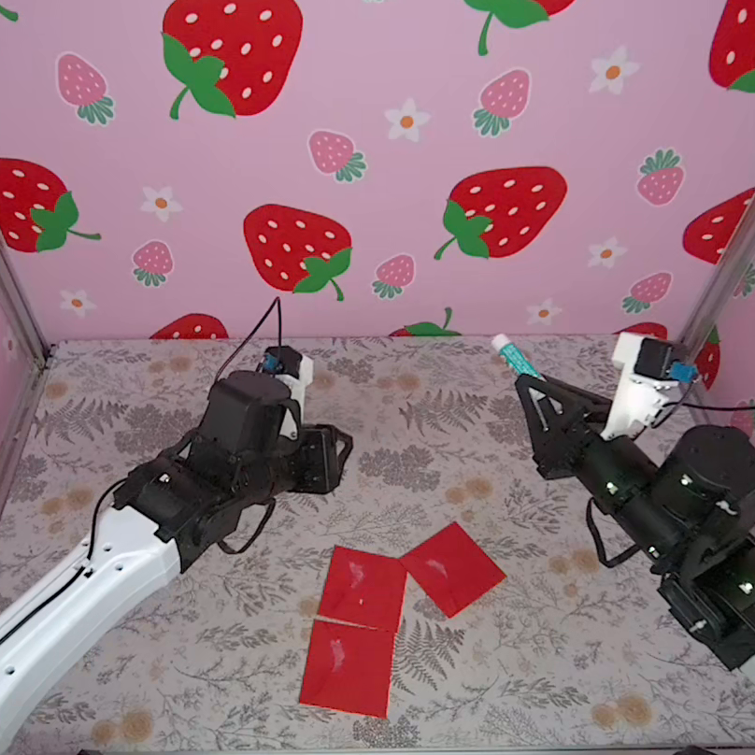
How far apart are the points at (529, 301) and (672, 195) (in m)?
0.272
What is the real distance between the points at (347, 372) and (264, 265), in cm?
23.2
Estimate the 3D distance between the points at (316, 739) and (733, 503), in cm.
56.6
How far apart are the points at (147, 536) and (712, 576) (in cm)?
42.8
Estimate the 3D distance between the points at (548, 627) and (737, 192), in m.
0.720
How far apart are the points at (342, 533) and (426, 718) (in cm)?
27.6
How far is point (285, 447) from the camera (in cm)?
66.0
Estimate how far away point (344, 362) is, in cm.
121.9
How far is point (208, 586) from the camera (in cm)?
94.8
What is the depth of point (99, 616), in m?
0.475
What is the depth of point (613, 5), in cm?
135.8
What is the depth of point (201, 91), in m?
0.927
